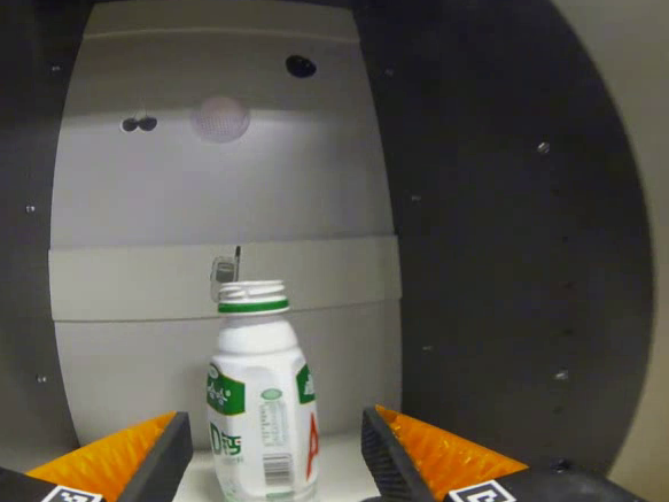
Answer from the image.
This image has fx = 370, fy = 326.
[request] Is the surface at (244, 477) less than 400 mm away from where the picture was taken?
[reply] yes
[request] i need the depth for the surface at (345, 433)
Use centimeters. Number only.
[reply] 38.1
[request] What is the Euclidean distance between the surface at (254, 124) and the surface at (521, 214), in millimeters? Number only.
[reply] 285
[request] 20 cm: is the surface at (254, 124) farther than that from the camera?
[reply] yes
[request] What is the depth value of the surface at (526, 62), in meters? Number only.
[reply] 0.201
